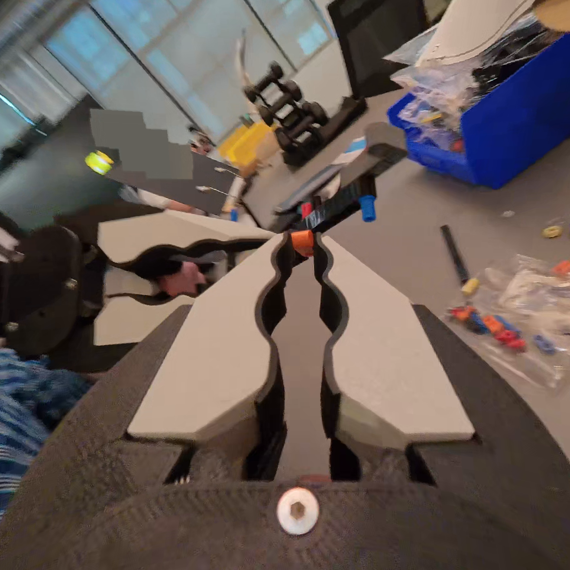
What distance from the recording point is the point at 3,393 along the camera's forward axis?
324 mm

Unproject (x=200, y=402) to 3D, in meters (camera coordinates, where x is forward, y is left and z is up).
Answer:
(0.071, 0.017, -0.023)

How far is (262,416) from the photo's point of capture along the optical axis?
0.236 ft

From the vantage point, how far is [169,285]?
23.6 centimetres

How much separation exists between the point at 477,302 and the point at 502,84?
8.17 inches

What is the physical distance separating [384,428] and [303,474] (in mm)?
273

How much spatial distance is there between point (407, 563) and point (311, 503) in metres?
0.01

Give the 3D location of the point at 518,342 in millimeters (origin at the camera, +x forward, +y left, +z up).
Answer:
(243, -167, -40)

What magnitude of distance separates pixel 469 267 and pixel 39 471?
0.35m

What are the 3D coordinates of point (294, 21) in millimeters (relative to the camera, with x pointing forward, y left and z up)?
(4495, -127, 3523)

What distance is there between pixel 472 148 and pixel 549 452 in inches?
14.11

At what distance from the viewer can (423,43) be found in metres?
0.41

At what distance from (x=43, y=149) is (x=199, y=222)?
388.8 centimetres

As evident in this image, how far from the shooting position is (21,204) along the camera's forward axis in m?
3.33

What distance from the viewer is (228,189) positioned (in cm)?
102.3

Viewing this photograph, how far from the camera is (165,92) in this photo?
449.9 cm

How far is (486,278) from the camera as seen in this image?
0.30m

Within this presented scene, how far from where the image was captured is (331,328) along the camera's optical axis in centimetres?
11.0
